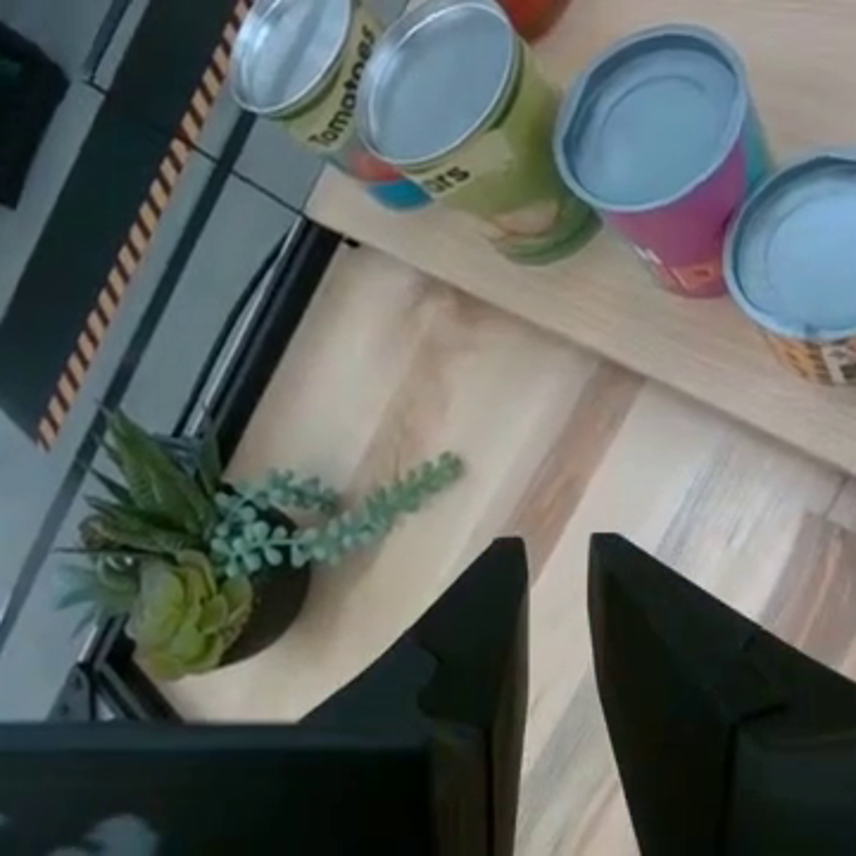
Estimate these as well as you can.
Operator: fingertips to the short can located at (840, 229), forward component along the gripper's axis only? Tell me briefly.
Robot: Approximately 15.4 centimetres.
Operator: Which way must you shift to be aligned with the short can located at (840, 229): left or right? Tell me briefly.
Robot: Easy: right.
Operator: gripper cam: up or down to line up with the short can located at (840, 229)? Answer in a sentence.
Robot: Go up.
